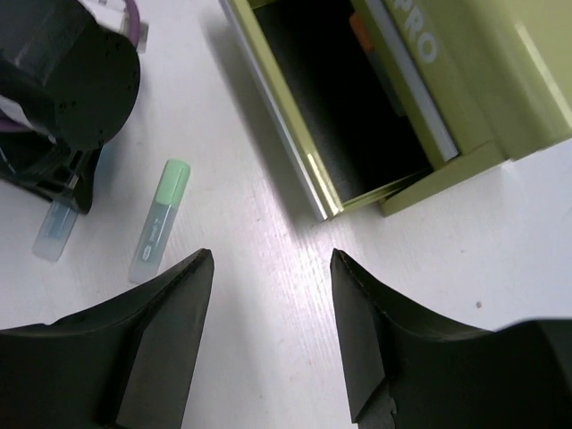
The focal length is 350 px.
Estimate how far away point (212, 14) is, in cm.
37.6
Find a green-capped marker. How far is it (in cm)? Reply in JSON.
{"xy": [158, 220], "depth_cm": 32.5}
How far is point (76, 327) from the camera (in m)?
0.068
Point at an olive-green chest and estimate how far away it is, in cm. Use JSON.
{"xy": [500, 81], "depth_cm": 17.1}
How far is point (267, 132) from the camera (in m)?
0.359
